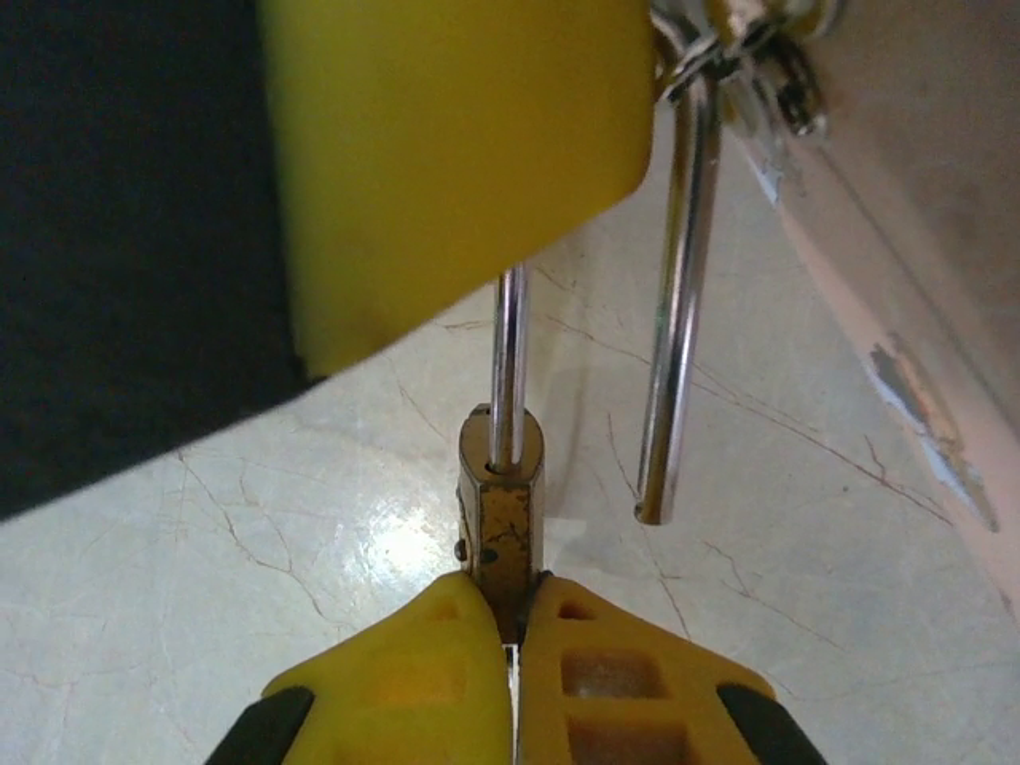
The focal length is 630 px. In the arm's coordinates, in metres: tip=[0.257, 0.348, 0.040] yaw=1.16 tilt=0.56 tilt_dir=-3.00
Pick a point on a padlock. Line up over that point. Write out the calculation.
Padlock: pixel (499, 518)
Where the gripper would land: (557, 570)
Error right in the image: about 0.000 m
Error up in the image: about 0.017 m
Image right, in the arm's axes = (cos(yaw), sin(yaw)) = (cos(1.16), sin(1.16)) = (0.399, 0.917)
Image up, in the arm's axes = (-sin(yaw), cos(yaw)) = (-0.917, 0.399)
Move = error right * image right + error up * image up = 0.000 * (0.399, 0.917) + 0.017 * (-0.917, 0.399) = (-0.016, 0.007) m
Target = tip + move = (0.257, 0.348) + (-0.016, 0.007) = (0.241, 0.355) m
Distance to move = sqrt((-0.016)^2 + 0.007^2) = 0.017 m
Lined up before moving (within 0.02 m)? 0.017 < 0.02, so yes
